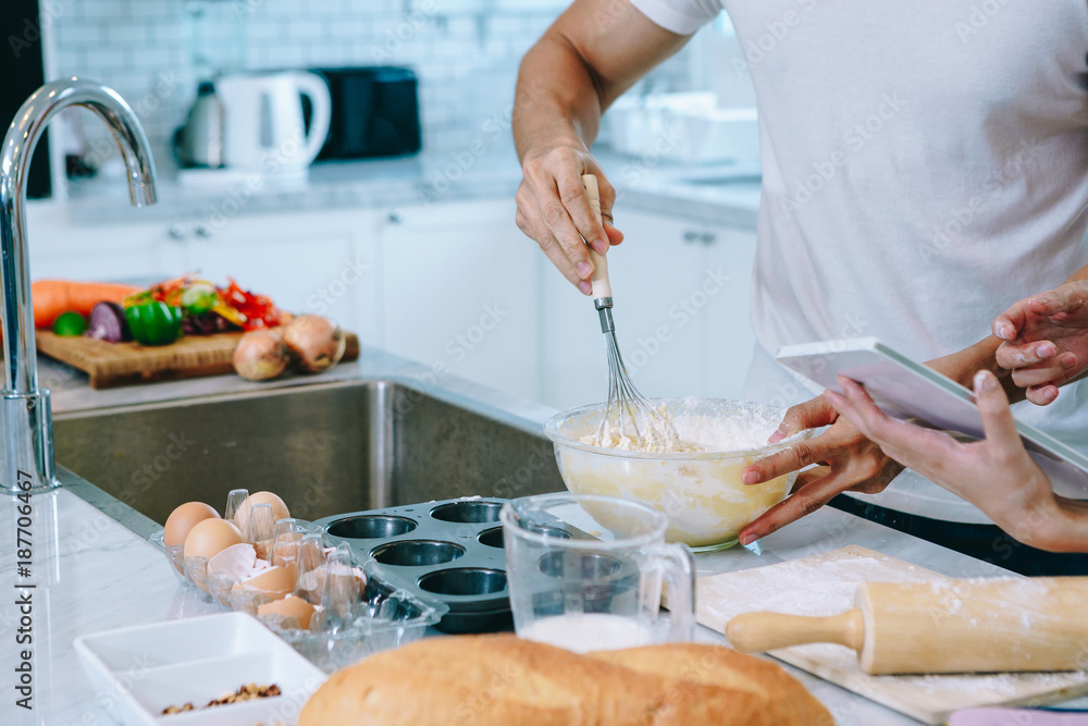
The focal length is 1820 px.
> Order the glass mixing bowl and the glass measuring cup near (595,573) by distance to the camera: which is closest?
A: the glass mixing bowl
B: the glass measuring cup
B
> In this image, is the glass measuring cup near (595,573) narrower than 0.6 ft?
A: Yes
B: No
A
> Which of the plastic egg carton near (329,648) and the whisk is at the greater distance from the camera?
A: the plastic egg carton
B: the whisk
B
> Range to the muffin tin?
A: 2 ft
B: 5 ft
B
